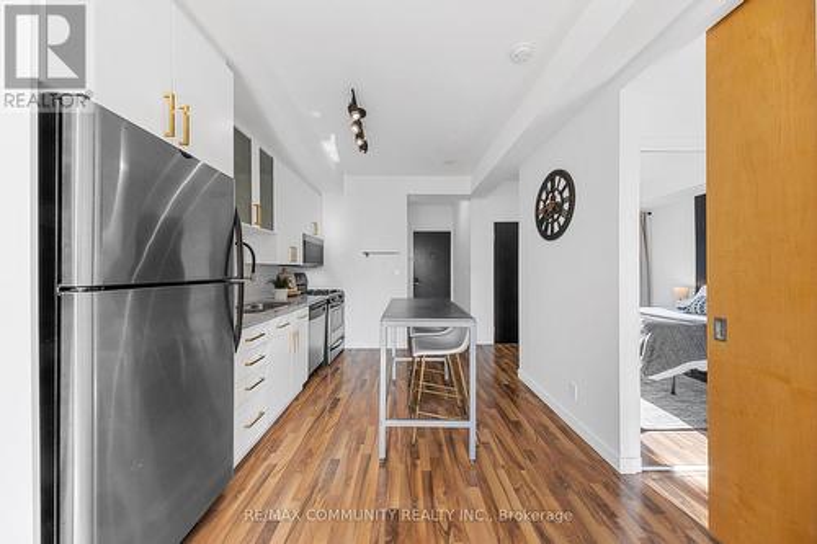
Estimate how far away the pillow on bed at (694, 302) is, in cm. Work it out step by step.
Endpoints: (703, 285), (703, 315)
True size ≈ 38.5 cm
Apparent size = 315 - 285 = 30 px
Focal length ≈ 340 px
Distance from the camera = focal length · true size / apparent size = 340 · 38.5 / 30 = 436.3 cm
